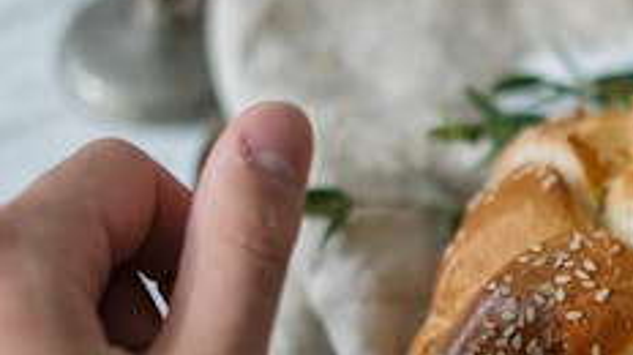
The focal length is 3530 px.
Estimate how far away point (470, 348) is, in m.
0.948
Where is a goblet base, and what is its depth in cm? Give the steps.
Location: (140, 58)
Edges: (61, 45), (208, 72)
Apparent size = √((208 − 61)² + (72 − 45)²) = 149 px
Physical size ≈ 5.0 cm
Depth = focal length × physical size ÷ apparent size = 3530 × 5.0 ÷ 149 = 118.5 cm
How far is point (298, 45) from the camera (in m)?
1.116
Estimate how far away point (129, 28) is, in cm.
118.0
